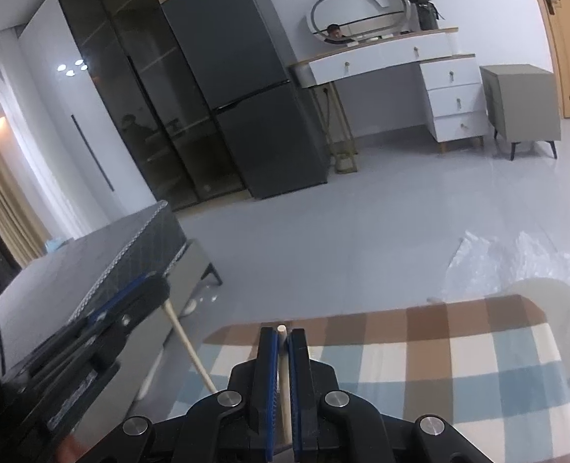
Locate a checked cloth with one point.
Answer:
(449, 375)

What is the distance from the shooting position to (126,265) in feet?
2.931

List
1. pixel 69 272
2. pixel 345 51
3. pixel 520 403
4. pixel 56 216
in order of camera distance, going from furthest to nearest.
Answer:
pixel 56 216
pixel 345 51
pixel 69 272
pixel 520 403

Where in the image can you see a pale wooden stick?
[284,390]

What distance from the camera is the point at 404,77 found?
5.864ft

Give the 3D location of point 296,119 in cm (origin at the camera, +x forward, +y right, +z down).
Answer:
(161.2, 6.3, -61.6)

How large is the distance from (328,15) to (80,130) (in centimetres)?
205.2

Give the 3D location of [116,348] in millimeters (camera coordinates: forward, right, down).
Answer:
(115, -76, 51)

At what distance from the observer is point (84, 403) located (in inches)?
3.42

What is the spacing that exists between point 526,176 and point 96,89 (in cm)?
276.6

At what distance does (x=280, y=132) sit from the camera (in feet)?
5.485

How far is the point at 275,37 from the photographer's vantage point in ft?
4.762

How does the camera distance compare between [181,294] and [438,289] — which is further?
[181,294]

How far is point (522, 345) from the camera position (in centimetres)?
29.4

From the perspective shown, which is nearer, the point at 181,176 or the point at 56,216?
the point at 181,176

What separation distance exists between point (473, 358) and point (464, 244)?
764mm

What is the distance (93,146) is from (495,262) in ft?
8.836

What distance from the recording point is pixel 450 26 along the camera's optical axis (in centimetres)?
144.7

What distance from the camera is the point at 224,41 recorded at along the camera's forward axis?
55.08 inches
